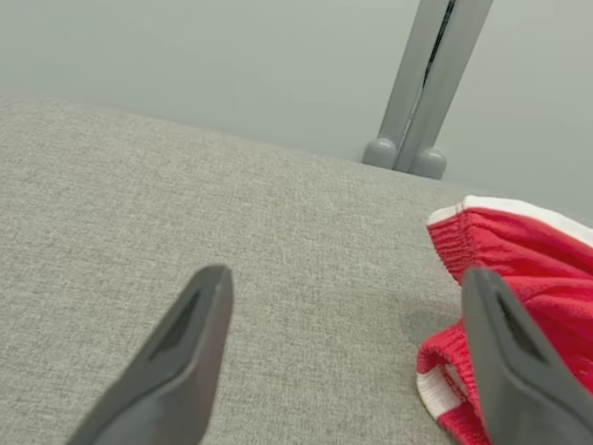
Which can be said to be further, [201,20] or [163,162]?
[201,20]

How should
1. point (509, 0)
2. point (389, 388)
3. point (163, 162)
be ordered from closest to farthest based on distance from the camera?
point (389, 388)
point (163, 162)
point (509, 0)

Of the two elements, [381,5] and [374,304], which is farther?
[381,5]

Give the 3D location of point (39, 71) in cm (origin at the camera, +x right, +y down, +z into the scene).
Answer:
(-29.0, -17.2, 67.4)

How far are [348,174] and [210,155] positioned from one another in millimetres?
90

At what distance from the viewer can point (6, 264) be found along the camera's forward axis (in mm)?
243

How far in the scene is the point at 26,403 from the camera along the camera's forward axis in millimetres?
193

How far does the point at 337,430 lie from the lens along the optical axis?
204mm

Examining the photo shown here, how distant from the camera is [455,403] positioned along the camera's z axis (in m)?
0.216

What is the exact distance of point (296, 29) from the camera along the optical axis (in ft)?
2.110

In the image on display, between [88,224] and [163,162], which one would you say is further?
[163,162]

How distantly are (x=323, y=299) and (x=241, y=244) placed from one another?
5.1 centimetres

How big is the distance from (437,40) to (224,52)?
0.239 metres

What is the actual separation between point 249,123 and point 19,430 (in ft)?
1.825

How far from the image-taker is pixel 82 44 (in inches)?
25.84

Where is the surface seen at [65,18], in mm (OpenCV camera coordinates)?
(-247, -221, 641)

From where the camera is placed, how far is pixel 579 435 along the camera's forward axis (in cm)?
6.9

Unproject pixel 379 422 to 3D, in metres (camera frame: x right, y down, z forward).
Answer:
(0.032, 0.075, 0.210)

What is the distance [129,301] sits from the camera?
0.237 metres

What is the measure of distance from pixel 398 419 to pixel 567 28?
0.573 m

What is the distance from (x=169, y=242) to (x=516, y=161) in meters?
0.574

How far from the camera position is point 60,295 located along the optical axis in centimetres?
23.4

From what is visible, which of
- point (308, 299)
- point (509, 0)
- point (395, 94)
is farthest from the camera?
point (395, 94)
